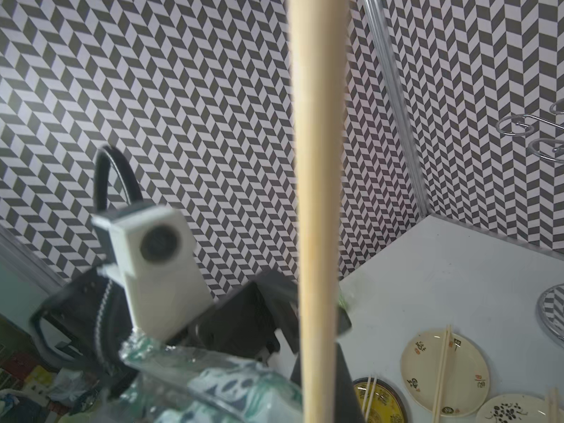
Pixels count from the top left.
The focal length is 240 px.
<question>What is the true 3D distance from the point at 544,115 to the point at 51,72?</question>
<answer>94.0 cm</answer>
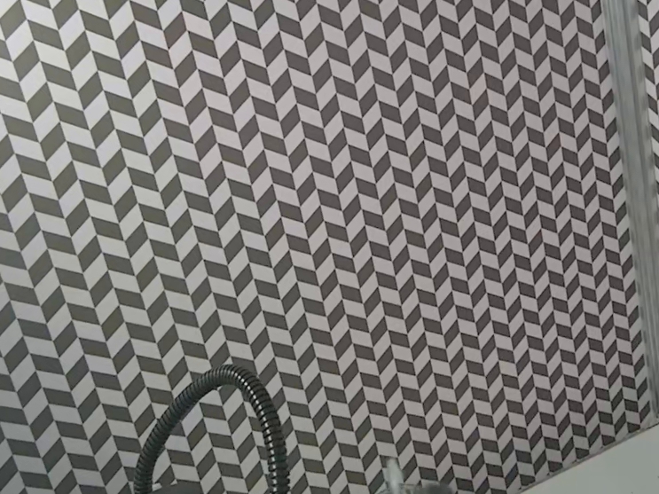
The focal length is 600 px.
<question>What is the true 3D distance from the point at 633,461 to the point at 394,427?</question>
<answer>35.8 cm</answer>
